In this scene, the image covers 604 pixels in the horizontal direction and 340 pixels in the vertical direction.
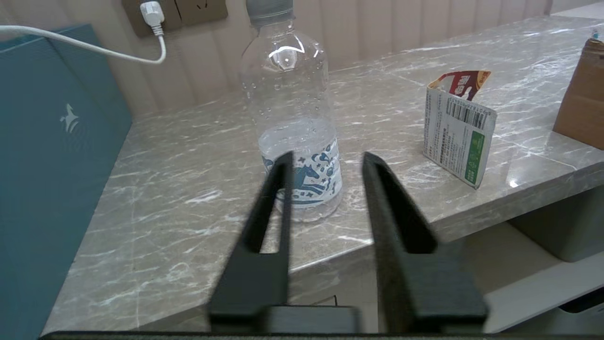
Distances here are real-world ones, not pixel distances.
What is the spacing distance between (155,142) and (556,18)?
959mm

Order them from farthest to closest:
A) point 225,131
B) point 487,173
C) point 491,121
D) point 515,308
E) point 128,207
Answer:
1. point 515,308
2. point 225,131
3. point 128,207
4. point 487,173
5. point 491,121

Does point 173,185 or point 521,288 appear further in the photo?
point 521,288

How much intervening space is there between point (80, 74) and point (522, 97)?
2.019 ft

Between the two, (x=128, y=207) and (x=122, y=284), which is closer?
(x=122, y=284)

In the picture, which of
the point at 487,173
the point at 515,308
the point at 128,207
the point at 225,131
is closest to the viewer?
the point at 487,173

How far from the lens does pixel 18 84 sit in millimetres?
284

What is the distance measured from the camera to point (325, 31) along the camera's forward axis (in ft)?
2.130

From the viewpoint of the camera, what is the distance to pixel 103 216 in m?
0.363

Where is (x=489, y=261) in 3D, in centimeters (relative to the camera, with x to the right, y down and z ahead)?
(42.8, 20.2, 71.0)

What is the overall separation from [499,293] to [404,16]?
24.81 inches

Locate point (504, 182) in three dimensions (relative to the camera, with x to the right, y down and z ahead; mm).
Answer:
(192, 8, 293)

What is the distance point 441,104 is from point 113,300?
0.342 metres

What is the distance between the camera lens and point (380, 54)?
71.5 centimetres

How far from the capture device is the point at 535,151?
326 millimetres

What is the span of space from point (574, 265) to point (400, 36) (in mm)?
630

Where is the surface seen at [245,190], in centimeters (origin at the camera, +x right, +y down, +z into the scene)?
(-6.7, 1.8, 35.8)

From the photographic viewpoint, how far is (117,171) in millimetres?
462

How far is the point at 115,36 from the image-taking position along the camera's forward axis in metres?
0.538

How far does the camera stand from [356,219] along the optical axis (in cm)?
28.6

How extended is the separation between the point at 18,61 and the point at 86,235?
0.182 meters

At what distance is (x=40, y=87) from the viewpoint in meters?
0.319

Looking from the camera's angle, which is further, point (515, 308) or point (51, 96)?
point (515, 308)
